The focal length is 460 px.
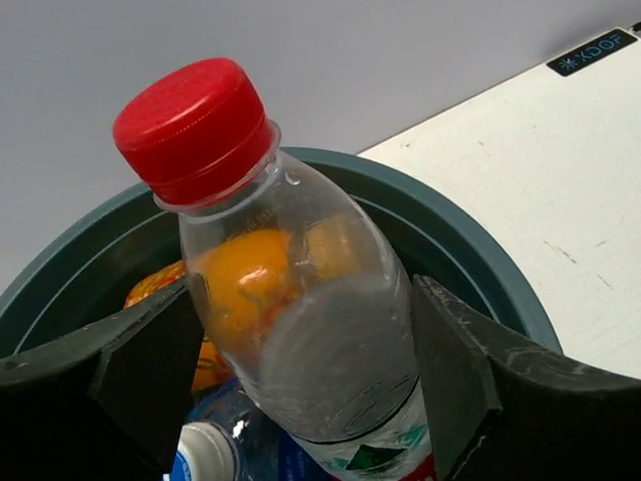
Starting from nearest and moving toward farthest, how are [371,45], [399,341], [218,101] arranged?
[218,101], [399,341], [371,45]

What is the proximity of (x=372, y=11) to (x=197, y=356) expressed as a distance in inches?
14.78

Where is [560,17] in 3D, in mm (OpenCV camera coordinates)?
(275, -256, 517)

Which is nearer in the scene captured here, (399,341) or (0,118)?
(399,341)

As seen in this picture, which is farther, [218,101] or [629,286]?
[629,286]

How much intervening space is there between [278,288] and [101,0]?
0.312 metres

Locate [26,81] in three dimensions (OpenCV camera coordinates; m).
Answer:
(-0.218, -0.118, 0.339)

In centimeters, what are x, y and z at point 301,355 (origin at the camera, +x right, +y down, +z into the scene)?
(-0.5, 3.0, 12.0)

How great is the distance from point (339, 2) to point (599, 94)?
0.325 m

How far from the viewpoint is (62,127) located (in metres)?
0.374

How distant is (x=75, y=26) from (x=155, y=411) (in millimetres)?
322

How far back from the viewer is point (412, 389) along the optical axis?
0.145 metres

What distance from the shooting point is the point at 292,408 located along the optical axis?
131 mm

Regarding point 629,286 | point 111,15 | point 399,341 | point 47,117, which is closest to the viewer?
point 399,341

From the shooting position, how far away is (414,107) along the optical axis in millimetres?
524

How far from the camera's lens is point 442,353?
0.109m

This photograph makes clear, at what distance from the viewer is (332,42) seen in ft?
1.381

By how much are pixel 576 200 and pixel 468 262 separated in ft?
1.092

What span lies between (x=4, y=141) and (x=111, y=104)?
8.7 cm

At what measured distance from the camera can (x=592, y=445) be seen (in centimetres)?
5.2

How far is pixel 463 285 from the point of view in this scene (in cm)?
18.4

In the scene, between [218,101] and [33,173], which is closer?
[218,101]

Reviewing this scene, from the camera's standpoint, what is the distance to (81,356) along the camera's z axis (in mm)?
80
